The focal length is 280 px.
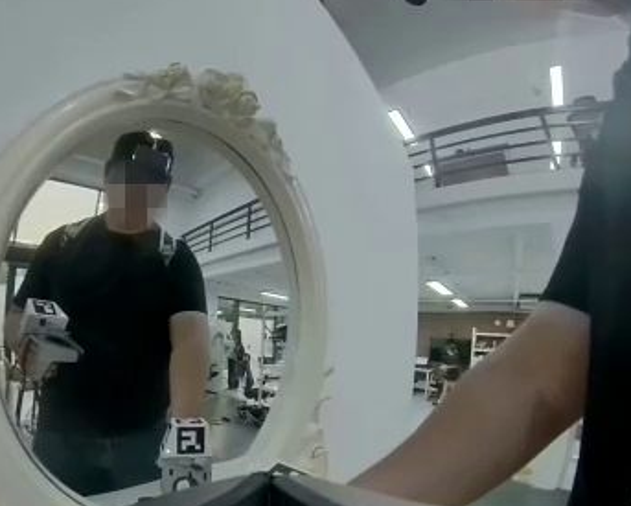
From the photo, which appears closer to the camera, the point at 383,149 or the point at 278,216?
the point at 278,216

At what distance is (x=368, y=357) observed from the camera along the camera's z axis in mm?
692

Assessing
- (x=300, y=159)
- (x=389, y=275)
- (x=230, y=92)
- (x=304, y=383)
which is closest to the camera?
(x=230, y=92)

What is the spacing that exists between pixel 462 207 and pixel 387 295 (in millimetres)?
2539

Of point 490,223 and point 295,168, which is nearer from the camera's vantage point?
point 295,168

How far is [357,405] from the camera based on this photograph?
2.020 ft

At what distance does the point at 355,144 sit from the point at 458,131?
3.140 metres

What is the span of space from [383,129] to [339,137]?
1.473 ft

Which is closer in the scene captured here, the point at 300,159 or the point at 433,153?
the point at 300,159

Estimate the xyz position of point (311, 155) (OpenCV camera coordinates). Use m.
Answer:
(-0.004, -0.201, 0.593)

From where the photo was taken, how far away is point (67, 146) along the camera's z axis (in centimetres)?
23.3

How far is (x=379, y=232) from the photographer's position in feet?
2.808

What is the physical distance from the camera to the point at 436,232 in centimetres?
308.2

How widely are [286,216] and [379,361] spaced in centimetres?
50.2

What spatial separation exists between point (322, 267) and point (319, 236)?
0.059 metres

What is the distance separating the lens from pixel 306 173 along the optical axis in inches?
22.06

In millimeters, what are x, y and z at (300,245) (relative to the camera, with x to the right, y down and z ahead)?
(-26, -14, 514)

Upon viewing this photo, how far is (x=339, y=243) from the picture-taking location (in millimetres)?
628

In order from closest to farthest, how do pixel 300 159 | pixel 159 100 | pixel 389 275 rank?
pixel 159 100
pixel 300 159
pixel 389 275

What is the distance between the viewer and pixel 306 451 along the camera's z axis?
17.40 inches

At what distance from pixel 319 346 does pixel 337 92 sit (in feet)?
2.267

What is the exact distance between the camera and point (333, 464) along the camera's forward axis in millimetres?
507

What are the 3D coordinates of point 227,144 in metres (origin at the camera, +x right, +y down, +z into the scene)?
(-0.132, -0.177, 0.435)
